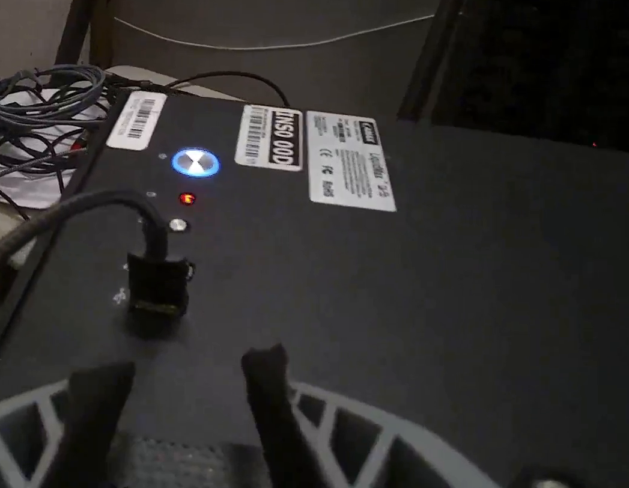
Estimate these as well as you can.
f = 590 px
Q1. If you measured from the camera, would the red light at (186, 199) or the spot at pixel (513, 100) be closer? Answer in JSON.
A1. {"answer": "red light at (186, 199)"}

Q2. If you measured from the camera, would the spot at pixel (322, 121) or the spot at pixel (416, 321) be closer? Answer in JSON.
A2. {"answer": "spot at pixel (416, 321)"}

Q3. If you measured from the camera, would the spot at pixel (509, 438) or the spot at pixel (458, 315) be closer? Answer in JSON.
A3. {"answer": "spot at pixel (509, 438)"}

